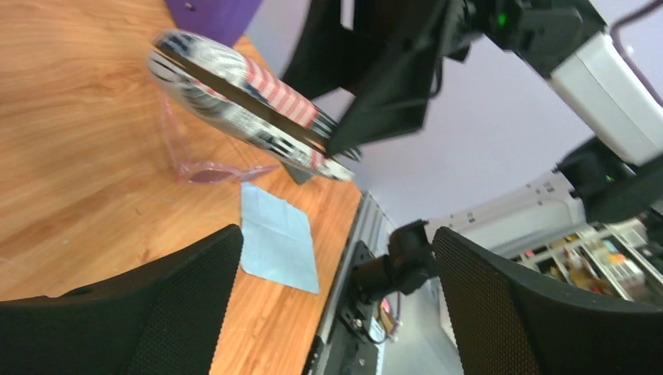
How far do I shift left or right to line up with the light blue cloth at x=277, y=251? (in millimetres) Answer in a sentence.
With respect to the gripper tips, the lateral displacement of the light blue cloth at x=277, y=251 is 80 millimetres to the left.

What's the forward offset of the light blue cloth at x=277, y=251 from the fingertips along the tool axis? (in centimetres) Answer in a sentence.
Along where the gripper points, the separation between its tips and the light blue cloth at x=277, y=251 is 13.8 centimetres.

